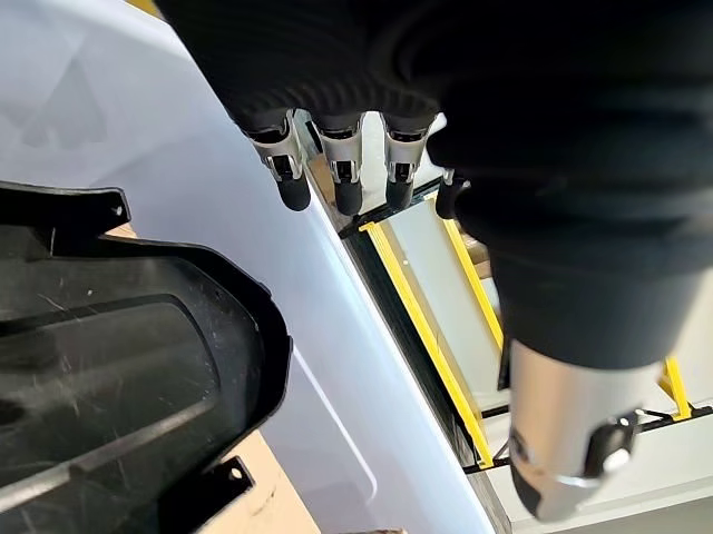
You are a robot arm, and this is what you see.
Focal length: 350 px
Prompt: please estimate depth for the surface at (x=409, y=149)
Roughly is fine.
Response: Around 15 cm.

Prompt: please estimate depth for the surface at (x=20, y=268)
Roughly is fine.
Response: Around 12 cm.

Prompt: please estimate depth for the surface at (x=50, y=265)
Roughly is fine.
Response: Around 13 cm.

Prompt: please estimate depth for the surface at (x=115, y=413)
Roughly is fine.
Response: Around 13 cm.

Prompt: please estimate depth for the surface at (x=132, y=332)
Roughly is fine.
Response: Around 15 cm.

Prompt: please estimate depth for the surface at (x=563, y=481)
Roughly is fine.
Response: Around 7 cm.

